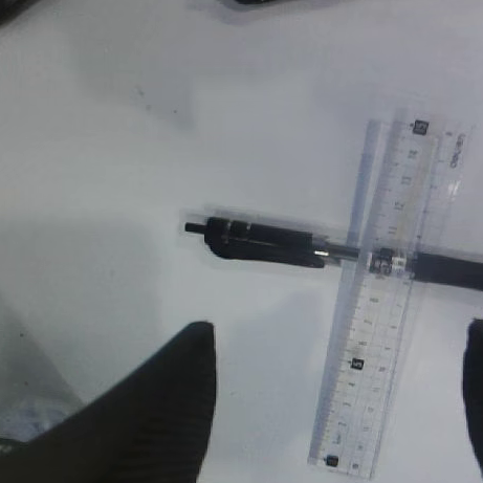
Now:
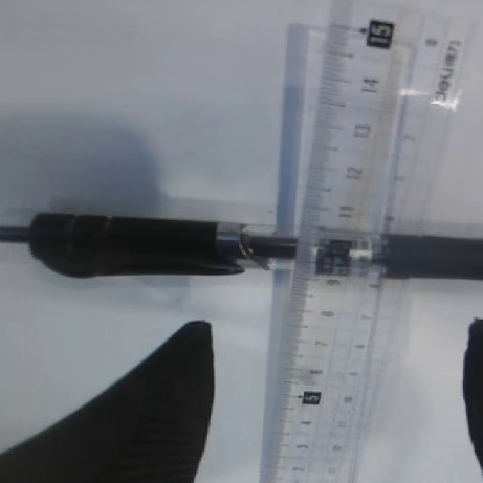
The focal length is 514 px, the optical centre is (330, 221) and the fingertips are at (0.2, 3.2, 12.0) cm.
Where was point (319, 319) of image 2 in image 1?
[368, 304]
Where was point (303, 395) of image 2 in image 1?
[352, 361]
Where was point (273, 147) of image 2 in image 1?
[352, 188]
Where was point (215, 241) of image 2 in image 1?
[310, 244]
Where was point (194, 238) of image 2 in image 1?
[298, 240]
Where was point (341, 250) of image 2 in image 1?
[386, 256]
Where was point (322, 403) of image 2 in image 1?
[364, 370]
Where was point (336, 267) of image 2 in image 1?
[383, 267]
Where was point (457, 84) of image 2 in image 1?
[463, 158]
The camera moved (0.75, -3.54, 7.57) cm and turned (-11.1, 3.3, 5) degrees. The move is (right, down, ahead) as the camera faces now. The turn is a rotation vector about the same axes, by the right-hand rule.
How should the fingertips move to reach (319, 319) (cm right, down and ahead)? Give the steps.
In image 1: (368, 304)
Lens distortion: small
With the camera's turn undone = (368, 304) rotated by (11.1, -3.3, -5) degrees = (341, 201)
Parallax in y = 201 − 319 = -118 px
Pixels from centre = 201 − 221 = -20 px
Depth = (focal length × move down − pixels from centre × move ahead) / parallax = (514 × (-3.54) − (-20) × 7.57) / (-118) = (-1819.56 − (-151.4)) / (-118) = -1668.16 / (-118) = 14.1 cm
Right of the camera = (x − centre x) × depth / focal length = (319 − 330) × 14.1 / 514 = -0.3 cm
Down from the camera = (y − centre y) × depth / focal length = (319 − 221) × 14.1 / 514 = 2.7 cm
Offset = (right, down, depth) − fingertips = (-0.3, 2.7, 14.1) − (0.2, 3.2, 12.0) = (-0.5, -0.5, 2.1) cm
If I closed now, would that point be between the fingertips? no
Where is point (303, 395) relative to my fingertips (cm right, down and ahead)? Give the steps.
In image 1: (352, 361)
Lens distortion: small
With the camera's turn undone = (352, 361) rotated by (11.1, -3.3, -5) degrees = (330, 257)
Parallax in y = 257 − 395 = -138 px
Pixels from centre = 257 − 221 = 36 px
Depth = (focal length × move down − pixels from centre × move ahead) / parallax = (514 × (-3.54) − 36 × 7.57) / (-138) = (-1819.56 − 272.52) / (-138) = -2092.08 / (-138) = 15.2 cm
Right of the camera = (x − centre x) × depth / focal length = (303 − 330) × 15.2 / 514 = -0.8 cm
Down from the camera = (y − centre y) × depth / focal length = (395 − 221) × 15.2 / 514 = 5.1 cm
Offset = (right, down, depth) − fingertips = (-0.8, 5.1, 15.2) − (0.2, 3.2, 12.0) = (-1.0, 1.9, 3.2) cm
If I closed now, would that point be between the fingertips? no
